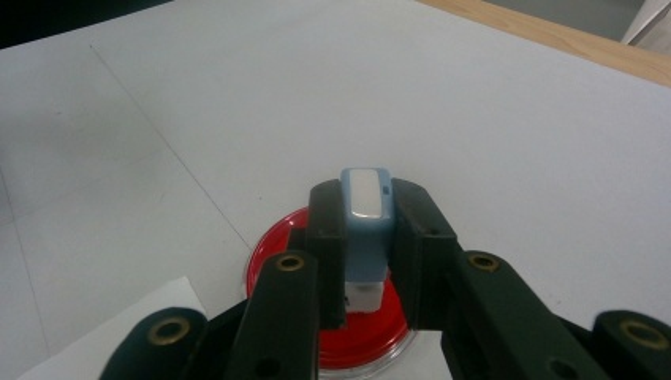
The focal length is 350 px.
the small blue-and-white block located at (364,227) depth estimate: 9 cm
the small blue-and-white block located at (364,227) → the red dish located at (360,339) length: 6 cm
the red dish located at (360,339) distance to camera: 13 cm
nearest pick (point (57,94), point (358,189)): Point (358,189)
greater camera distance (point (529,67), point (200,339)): Point (529,67)
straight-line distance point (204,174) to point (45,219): 9 cm
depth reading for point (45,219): 19 cm
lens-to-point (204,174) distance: 21 cm
